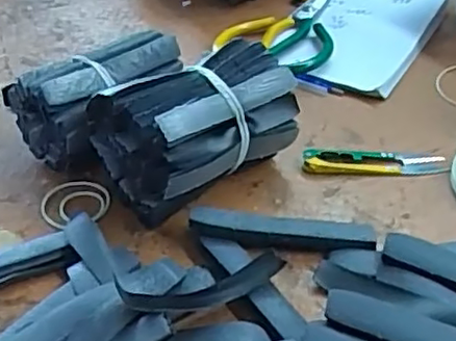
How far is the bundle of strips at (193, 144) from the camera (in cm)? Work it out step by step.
Edges: (106, 174), (286, 66)
Actual span ≈ 14.7 cm
Span in pixels = √((286 − 106)² + (174 − 66)²) = 210 px
Focal length ≈ 660 px
Depth = focal length × actual span ÷ span in pixels = 660 × 14.7 ÷ 210 = 46.2 cm
